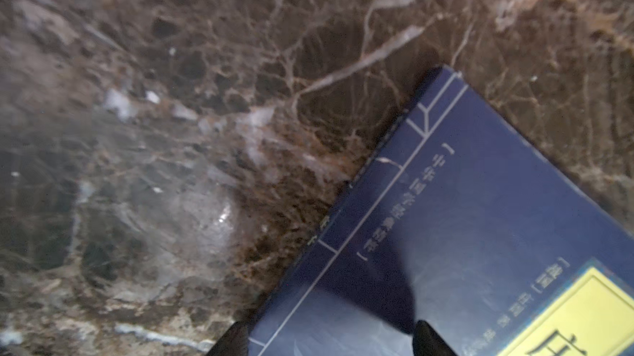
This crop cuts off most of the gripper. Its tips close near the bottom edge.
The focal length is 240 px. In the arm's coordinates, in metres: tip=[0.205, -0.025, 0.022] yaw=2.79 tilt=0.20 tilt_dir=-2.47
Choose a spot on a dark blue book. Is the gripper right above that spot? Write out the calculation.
Dark blue book: at (461, 238)
Where the gripper would land: (324, 328)
Gap right in the picture ≈ 0.050 m
Gap up in the picture ≈ 0.037 m
Picture right, in the arm's axes = (cos(yaw), sin(yaw)) = (cos(2.79), sin(2.79)) = (-0.939, 0.344)
Picture up, in the arm's axes = (-sin(yaw), cos(yaw)) = (-0.344, -0.939)
Move = gap right × picture right + gap up × picture up = 0.050 × (-0.939, 0.344) + 0.037 × (-0.344, -0.939) = (-0.060, -0.018) m
New position = tip + move = (0.205, -0.025) + (-0.060, -0.018) = (0.145, -0.043) m
Length of the move = √((-0.060)² + (-0.018)²) = 0.063 m
Lined up (within 0.02 m)? 0.063 ≥ 0.02, so no
